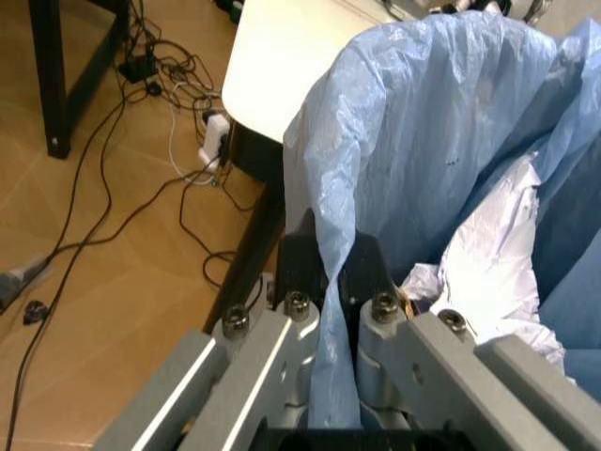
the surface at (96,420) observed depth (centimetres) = 72.7
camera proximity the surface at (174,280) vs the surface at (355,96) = surface at (355,96)
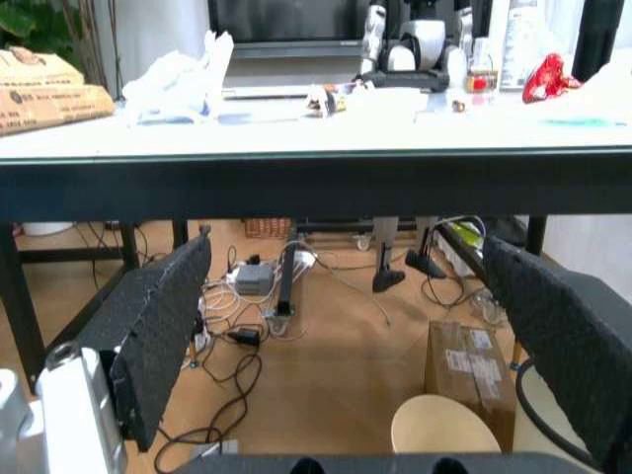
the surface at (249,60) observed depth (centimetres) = 243.8
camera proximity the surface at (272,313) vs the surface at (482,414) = surface at (482,414)
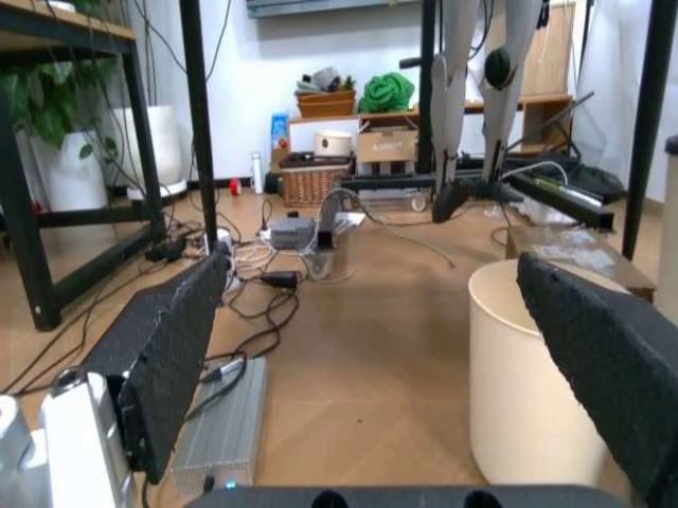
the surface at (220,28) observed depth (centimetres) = 242.6
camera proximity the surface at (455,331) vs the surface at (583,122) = surface at (455,331)
